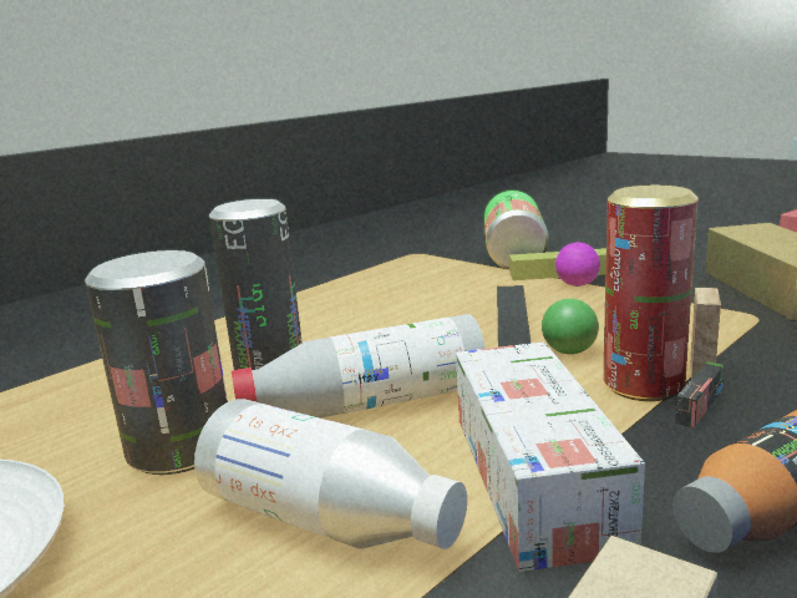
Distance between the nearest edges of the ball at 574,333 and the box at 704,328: 6.5 cm
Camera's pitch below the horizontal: 19°
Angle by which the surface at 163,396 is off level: 90°
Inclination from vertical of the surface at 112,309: 0°
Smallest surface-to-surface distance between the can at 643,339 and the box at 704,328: 0.7 cm
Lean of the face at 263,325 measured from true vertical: 0°
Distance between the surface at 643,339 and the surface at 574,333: 7.7 cm
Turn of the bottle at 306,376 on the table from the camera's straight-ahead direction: 75°
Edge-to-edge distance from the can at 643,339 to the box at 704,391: 0.8 cm
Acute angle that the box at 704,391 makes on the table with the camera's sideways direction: 51°
